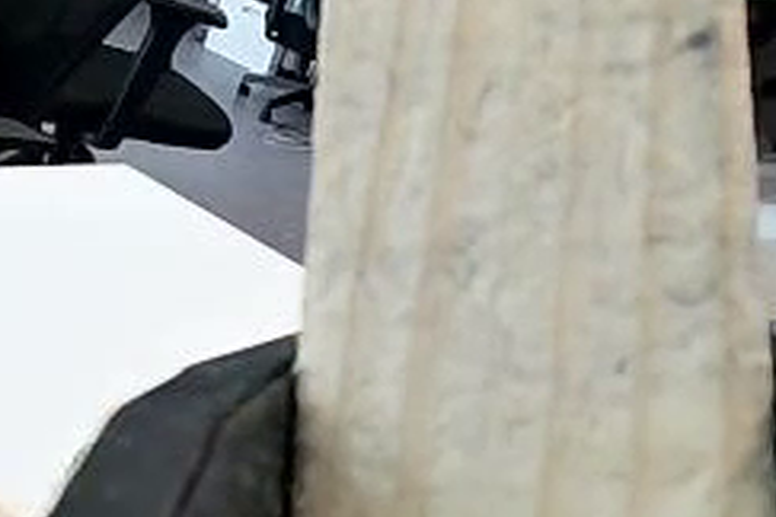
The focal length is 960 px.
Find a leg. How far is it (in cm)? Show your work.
Pixel: (531, 132)
Endpoints: (320, 76), (748, 76)
Size in pixels = 748 - 320 = 428 px
Actual size ≈ 3.9 cm
Depth = focal length * actual size / size in pixels = 960 * 3.9 / 428 = 8.7 cm
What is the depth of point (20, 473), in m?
0.384
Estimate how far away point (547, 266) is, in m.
0.083
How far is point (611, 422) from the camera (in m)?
0.080
